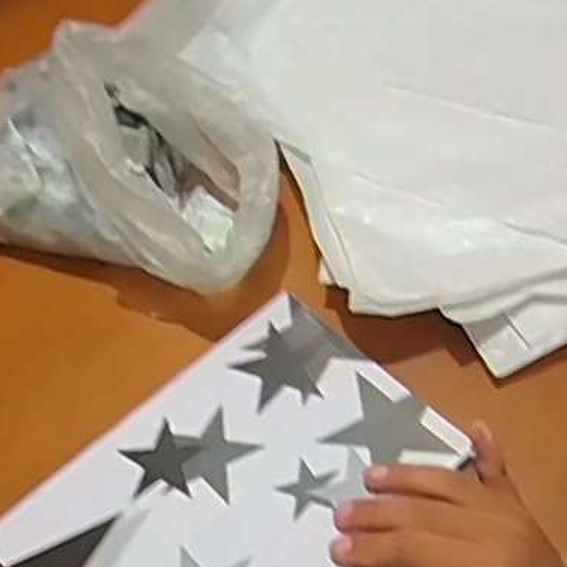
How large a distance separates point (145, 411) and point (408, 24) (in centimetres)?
41.8

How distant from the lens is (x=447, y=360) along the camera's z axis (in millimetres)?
562

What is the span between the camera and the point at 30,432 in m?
0.59

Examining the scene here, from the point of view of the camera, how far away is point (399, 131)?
0.66 m

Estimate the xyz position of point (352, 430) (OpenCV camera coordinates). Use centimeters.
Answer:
(3.5, 7.5, 42.9)

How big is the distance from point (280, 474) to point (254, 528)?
30 millimetres

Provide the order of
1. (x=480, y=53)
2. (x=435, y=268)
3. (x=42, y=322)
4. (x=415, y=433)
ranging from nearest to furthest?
(x=415, y=433)
(x=435, y=268)
(x=42, y=322)
(x=480, y=53)

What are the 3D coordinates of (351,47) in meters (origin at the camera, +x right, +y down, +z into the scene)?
(0.056, -0.188, 0.712)

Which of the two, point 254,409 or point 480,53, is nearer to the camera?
point 254,409

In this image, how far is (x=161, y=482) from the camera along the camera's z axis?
0.43 metres

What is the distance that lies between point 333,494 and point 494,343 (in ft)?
0.63

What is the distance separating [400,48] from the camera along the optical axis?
27.77 inches

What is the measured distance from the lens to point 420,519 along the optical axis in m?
0.38

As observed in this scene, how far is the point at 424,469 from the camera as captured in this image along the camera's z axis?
396 mm

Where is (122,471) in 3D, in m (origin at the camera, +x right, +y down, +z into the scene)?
(-0.082, 0.096, 0.437)

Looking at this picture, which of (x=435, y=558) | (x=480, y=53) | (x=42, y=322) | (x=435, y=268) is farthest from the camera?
(x=480, y=53)

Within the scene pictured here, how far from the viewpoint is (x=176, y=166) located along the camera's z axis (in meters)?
0.67

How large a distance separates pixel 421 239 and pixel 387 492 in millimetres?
231

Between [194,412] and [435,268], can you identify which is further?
[435,268]

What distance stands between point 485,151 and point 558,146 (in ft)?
0.18

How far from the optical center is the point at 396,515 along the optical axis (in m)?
0.38

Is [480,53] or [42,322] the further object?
[480,53]

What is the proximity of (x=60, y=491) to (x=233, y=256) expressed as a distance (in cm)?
19.9
